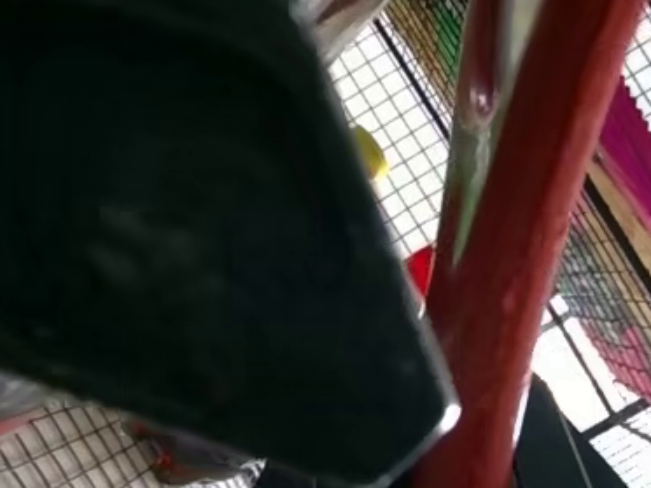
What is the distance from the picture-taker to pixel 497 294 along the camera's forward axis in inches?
2.28

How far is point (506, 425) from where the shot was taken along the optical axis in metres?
0.060

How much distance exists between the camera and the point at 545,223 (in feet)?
0.185

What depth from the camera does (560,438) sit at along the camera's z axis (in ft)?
0.232

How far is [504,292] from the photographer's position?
58mm

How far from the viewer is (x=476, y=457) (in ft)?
0.195

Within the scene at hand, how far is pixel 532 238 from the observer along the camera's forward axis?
0.186 feet

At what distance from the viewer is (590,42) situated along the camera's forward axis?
5.5 centimetres
